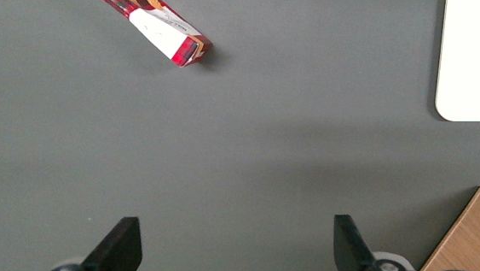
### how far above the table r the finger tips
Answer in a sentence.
The tips are 40.2cm up.

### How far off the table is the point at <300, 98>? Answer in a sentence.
It's 0.0cm up.

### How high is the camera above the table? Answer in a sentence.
The camera is at 55.1cm.

